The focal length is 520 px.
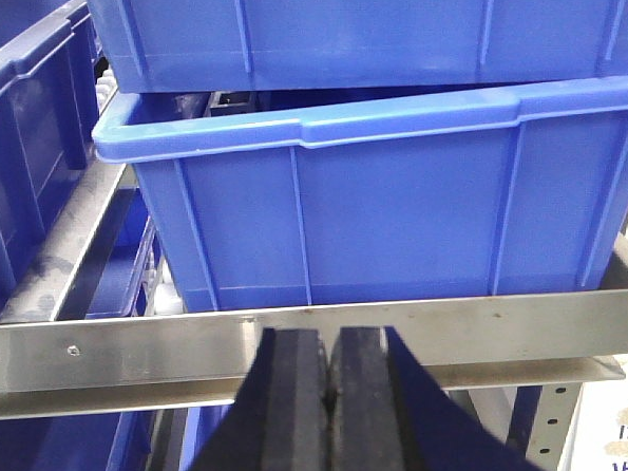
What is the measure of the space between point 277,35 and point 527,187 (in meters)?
0.187

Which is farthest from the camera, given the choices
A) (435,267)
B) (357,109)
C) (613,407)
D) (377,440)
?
(613,407)

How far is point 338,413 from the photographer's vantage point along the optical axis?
92 mm

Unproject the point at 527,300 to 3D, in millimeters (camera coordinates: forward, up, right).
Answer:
(373, -46, 152)

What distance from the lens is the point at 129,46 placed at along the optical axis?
1.108 feet

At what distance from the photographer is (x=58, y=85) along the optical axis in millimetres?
487

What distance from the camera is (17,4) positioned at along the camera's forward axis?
1.789 ft

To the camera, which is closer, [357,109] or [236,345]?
[357,109]

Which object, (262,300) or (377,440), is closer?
(377,440)

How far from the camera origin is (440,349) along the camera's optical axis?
15.58 inches

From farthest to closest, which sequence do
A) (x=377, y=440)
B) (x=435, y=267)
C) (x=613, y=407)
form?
(x=613, y=407)
(x=435, y=267)
(x=377, y=440)

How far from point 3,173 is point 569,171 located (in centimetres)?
39.4

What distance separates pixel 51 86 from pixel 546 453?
0.658 meters

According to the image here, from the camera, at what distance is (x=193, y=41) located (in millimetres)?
334

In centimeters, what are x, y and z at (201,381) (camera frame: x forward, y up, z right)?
(42.5, -11.7, -9.0)

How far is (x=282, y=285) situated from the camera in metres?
0.383

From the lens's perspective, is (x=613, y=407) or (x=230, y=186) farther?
(x=613, y=407)

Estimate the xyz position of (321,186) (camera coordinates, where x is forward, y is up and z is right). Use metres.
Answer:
(0.329, 0.031, 0.005)

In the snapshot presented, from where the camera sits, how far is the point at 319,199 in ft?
1.101

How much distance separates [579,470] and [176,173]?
0.799m

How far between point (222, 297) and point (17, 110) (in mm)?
213

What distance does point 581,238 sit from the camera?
14.10 inches

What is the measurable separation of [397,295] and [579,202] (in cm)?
13.9
